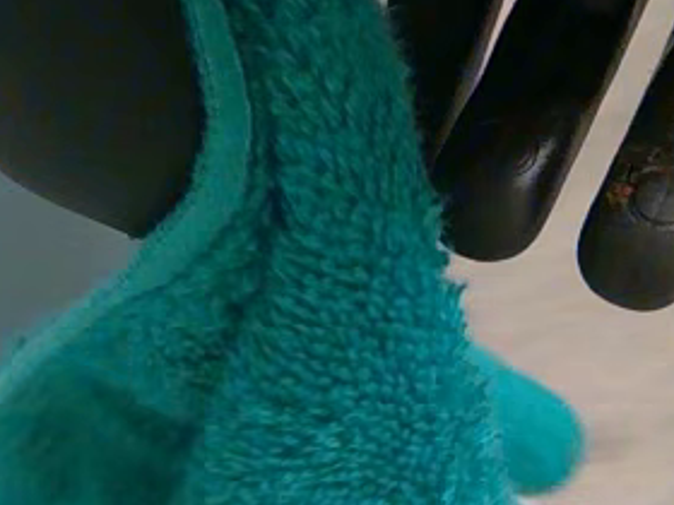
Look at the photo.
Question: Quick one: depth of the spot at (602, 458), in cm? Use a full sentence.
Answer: From where the picture was taken, the spot at (602, 458) is about 61.7 cm away.

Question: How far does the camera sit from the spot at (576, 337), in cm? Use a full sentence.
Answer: The spot at (576, 337) appears at a camera distance of 63.5 cm.

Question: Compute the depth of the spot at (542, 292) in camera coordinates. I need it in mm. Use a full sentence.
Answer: The depth of the spot at (542, 292) is 650 mm.

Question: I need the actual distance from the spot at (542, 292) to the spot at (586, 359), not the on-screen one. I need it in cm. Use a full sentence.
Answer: The real-world distance between the spot at (542, 292) and the spot at (586, 359) is approximately 5.5 cm.

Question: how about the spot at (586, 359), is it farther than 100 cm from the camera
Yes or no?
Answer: No.

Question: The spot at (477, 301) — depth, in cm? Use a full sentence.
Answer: The spot at (477, 301) appears at a camera distance of 67.8 cm.

